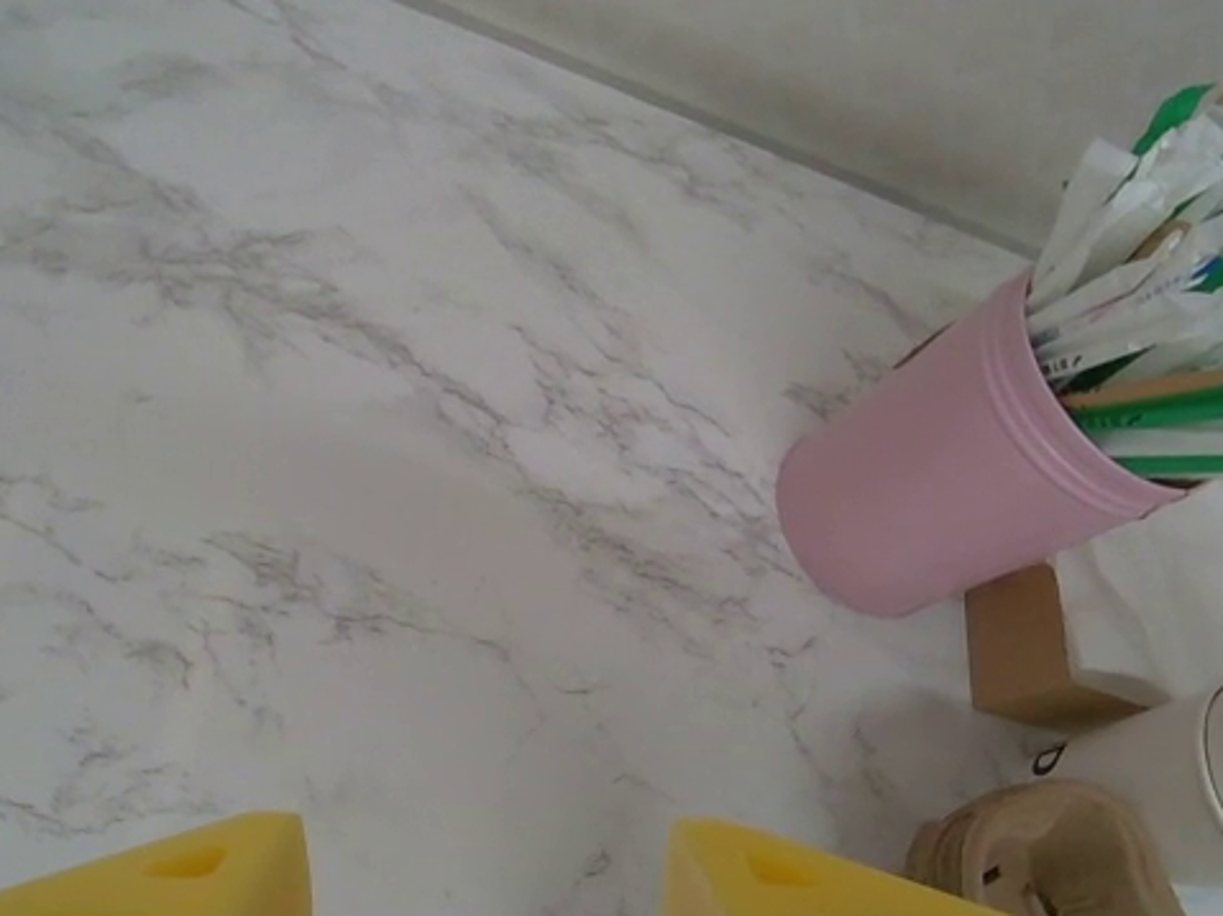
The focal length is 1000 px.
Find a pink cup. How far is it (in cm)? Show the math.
Location: (953, 477)
Edges: (883, 378), (1019, 567)
Size in pixels = sqrt((1019 - 883)**2 + (567 - 378)**2) = 233 px
True size ~ 10.0 cm
Depth = focal length * true size / size in pixels = 1000 * 10.0 / 233 = 42.9 cm
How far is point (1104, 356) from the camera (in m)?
0.333
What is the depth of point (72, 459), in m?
0.391
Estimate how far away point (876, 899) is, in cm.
7.4
